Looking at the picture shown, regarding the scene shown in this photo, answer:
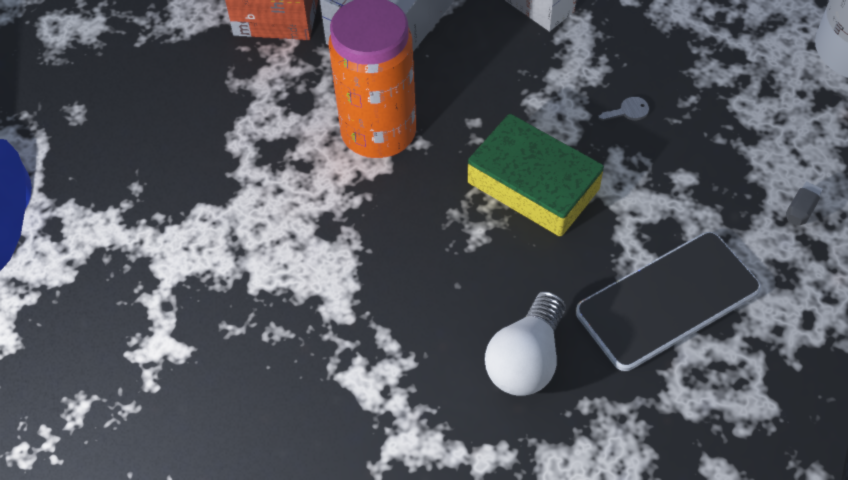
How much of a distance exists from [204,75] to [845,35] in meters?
0.596

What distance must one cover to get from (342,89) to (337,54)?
37 mm

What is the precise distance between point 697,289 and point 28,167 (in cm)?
60.2

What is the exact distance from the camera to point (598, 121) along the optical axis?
1.052 m

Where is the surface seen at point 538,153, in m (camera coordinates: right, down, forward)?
(0.099, -0.075, 0.991)

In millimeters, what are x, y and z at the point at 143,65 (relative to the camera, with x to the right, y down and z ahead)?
(-270, -168, 1101)

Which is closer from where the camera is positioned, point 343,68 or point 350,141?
point 343,68

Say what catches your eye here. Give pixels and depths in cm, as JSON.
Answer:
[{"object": "plug", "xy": [803, 204], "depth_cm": 97.7}, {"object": "bulb", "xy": [526, 348], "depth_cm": 86.7}]

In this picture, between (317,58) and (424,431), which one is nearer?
(424,431)

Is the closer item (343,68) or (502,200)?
(343,68)

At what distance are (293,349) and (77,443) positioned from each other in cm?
18.3

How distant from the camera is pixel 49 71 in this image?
1.099 metres

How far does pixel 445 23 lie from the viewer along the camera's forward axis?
1.121 meters

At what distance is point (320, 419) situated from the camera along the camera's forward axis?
0.899 m

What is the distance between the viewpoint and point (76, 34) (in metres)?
1.124

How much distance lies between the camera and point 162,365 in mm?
928

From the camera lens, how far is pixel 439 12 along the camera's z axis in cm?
111.6

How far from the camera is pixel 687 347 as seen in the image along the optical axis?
0.926 meters
